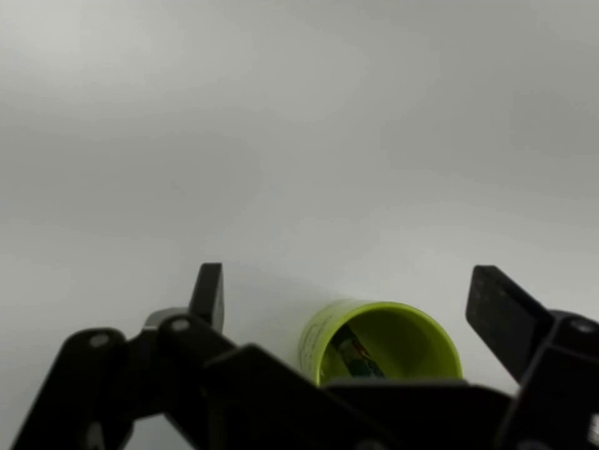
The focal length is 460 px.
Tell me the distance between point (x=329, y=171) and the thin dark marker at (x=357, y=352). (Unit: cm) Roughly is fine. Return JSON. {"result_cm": 14}
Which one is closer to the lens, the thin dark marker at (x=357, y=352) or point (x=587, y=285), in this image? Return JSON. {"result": "thin dark marker at (x=357, y=352)"}
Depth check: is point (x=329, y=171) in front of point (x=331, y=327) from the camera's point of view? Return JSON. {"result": false}
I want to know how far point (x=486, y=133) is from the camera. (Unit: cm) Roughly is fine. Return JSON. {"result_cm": 39}
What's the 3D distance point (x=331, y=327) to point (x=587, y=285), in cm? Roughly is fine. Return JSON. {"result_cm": 23}
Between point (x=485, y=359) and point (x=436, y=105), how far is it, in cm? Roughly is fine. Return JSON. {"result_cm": 20}
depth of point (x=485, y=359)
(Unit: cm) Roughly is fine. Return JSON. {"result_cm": 36}
